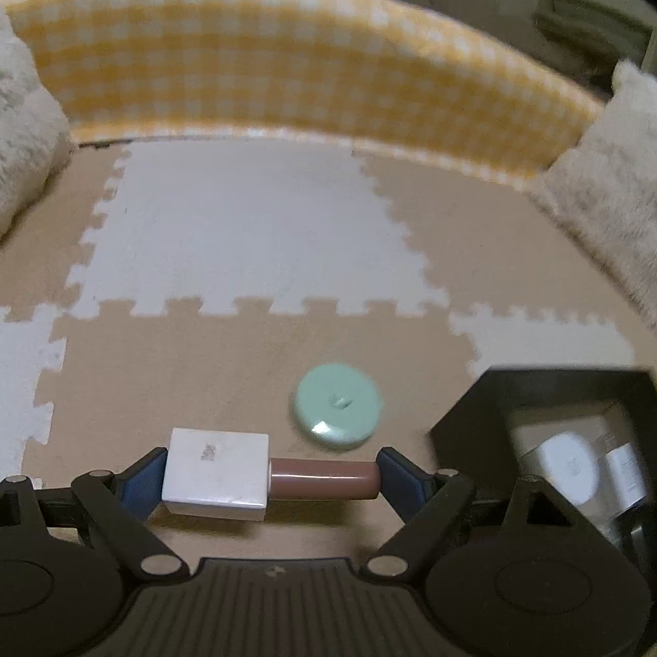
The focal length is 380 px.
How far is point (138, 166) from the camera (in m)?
0.36
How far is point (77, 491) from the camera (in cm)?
8.6
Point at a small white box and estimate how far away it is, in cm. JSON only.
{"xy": [216, 475], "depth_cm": 13.2}
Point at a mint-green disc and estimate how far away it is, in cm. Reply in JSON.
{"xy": [336, 403], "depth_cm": 20.5}
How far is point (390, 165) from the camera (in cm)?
43.3
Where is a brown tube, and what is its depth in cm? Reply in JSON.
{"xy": [293, 479], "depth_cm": 13.5}
